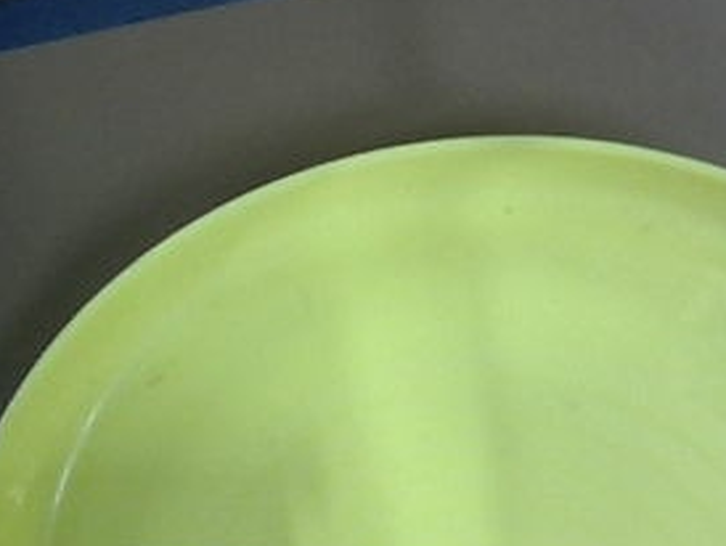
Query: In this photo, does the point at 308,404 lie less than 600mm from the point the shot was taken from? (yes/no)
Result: Yes.
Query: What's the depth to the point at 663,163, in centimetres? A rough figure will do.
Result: 21cm.
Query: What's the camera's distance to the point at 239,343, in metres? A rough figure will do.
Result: 0.22m.
